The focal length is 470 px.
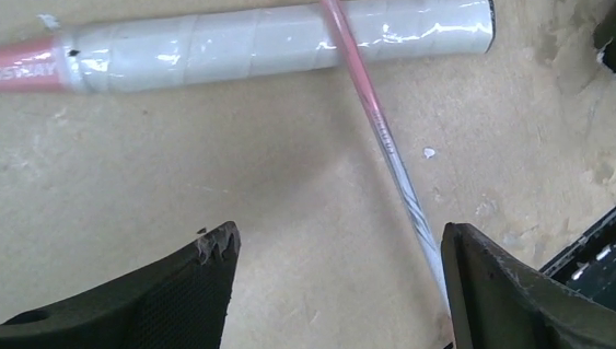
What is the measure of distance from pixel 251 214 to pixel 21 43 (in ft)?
0.348

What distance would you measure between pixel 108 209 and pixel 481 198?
17.2cm

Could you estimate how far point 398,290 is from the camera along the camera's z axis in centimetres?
23.7

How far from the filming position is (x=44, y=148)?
0.644 ft

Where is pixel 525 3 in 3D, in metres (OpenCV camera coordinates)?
(0.106, -0.083, 0.213)

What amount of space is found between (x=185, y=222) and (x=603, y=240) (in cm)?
22.6

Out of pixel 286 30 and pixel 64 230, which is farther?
pixel 64 230

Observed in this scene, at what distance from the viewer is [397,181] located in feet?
0.699

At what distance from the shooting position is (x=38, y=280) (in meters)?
0.208

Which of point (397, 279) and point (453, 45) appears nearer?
point (453, 45)

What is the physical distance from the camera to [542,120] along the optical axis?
229 mm

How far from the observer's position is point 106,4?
0.616 feet

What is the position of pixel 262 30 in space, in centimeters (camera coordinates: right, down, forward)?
(-1.7, -5.4, 17.7)

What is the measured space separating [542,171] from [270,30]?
0.159m

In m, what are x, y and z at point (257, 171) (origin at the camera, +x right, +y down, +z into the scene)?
(-0.021, -0.002, 0.212)

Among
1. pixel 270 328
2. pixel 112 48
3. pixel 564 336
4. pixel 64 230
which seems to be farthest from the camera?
pixel 270 328

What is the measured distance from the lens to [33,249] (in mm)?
204

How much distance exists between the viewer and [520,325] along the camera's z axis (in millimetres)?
87

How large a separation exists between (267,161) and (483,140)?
0.349ft

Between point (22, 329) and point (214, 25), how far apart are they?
0.129 meters

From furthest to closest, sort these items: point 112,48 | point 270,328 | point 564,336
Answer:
point 270,328, point 112,48, point 564,336

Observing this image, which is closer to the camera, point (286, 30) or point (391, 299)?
point (286, 30)

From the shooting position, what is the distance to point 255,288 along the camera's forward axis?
8.81 inches
